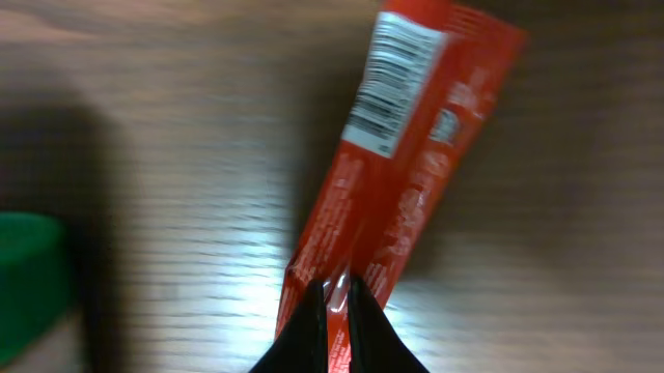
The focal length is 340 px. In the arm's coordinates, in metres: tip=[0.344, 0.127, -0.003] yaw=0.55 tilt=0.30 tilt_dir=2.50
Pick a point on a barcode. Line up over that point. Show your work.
Barcode: at (386, 83)
Where the gripper would land: (328, 308)
Offset right in the image ≈ 0.013 m
Offset up in the image ≈ 0.060 m
Image right, in the arm's axes = (cos(yaw), sin(yaw)) = (cos(0.55), sin(0.55)) = (0.853, 0.523)
Image up, in the arm's axes = (-sin(yaw), cos(yaw)) = (-0.523, 0.853)
Move = offset right × image right + offset up × image up = 0.013 × (0.853, 0.523) + 0.060 × (-0.523, 0.853) = (-0.020, 0.058) m
Target = tip + move = (0.344, 0.127) + (-0.020, 0.058) = (0.324, 0.185) m
Length of the move = √((-0.020)² + 0.058²) = 0.061 m
Lined up before the move (within 0.02 m)? 0.061 ≥ 0.02, so no
